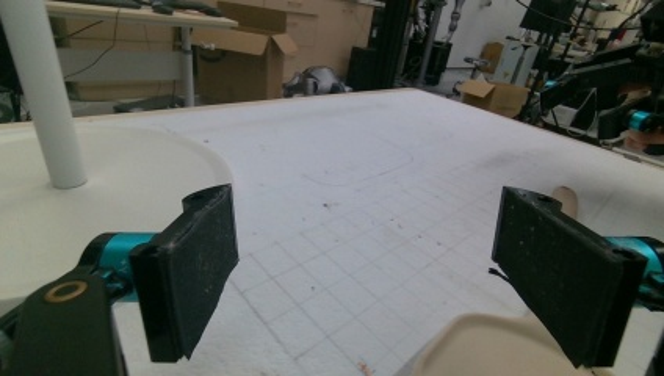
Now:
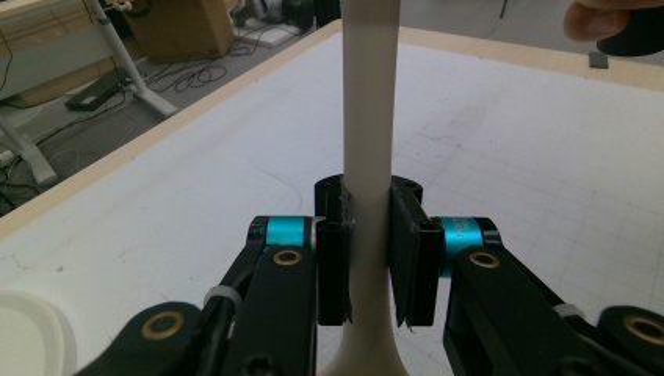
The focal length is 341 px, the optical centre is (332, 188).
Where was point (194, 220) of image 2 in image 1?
[321, 145]
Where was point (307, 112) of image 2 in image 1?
[404, 119]
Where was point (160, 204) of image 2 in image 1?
[289, 131]
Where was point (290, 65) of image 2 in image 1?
[383, 94]
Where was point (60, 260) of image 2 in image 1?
[205, 137]
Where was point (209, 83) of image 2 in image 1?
hidden
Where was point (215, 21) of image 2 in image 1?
[271, 84]
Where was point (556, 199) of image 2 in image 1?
[622, 206]
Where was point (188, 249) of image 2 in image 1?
[320, 157]
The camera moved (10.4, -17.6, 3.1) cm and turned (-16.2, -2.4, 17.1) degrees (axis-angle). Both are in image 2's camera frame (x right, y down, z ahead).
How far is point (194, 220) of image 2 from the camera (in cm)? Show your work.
Same point in image 1: (321, 145)
Lens distortion: small
Corrected for the turn = (321, 145) rotated by (16.2, 2.4, -17.1) degrees = (307, 46)
Disparity in y = 46 - 220 = -174 px
Pixels from centre = 46 - 188 = -142 px
Depth = (focal length * move down - pixels from centre * move ahead) / disparity = (341 * (-17.6) - (-142) * 3.1) / (-174) = (-6001.6 - (-440.2)) / (-174) = -5561.4 / (-174) = 32.0 cm
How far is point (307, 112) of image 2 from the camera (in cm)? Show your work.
Same point in image 1: (404, 119)
Lens distortion: small
Corrected for the turn = (404, 119) rotated by (16.2, 2.4, -17.1) degrees = (386, -14)
Disparity in y = -14 - 112 = -126 px
Pixels from centre = -14 - 188 = -202 px
Depth = (focal length * move down - pixels from centre * move ahead) / disparity = (341 * (-17.6) - (-202) * 3.1) / (-126) = (-6001.6 - (-626.2)) / (-126) = -5375.4 / (-126) = 42.7 cm
